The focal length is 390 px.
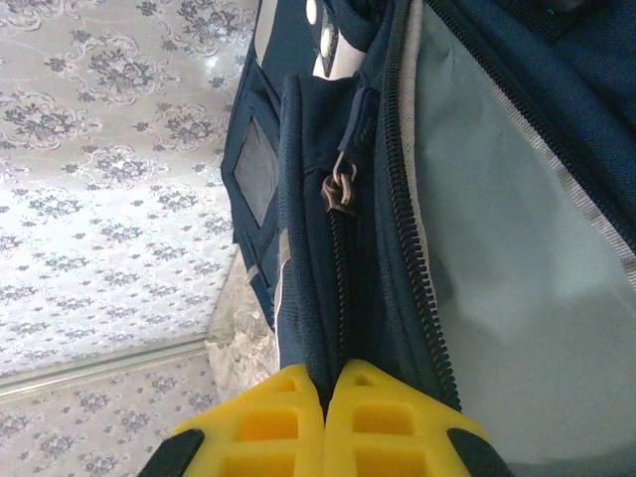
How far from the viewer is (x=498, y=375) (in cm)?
15.0

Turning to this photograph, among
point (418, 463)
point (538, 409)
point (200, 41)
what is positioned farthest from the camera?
point (200, 41)

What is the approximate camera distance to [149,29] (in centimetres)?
30.5

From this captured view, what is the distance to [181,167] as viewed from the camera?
0.440 metres

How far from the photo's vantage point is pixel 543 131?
123 millimetres

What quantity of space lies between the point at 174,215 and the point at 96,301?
23.1cm

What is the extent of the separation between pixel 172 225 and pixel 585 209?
48.8 cm

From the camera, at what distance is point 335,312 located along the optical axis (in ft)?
0.303

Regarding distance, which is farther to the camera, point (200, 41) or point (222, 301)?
point (222, 301)

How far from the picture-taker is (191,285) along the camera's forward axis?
0.674m

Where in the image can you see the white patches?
[310,10]

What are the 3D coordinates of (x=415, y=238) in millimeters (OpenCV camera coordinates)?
(25, 0, 99)

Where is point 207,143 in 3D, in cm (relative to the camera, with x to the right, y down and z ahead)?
(-12.3, -10.5, 42.4)

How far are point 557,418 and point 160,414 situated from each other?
0.805 metres

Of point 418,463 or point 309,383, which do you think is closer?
point 418,463

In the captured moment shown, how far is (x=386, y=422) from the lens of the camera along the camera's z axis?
0.072m

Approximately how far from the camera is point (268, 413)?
71 millimetres
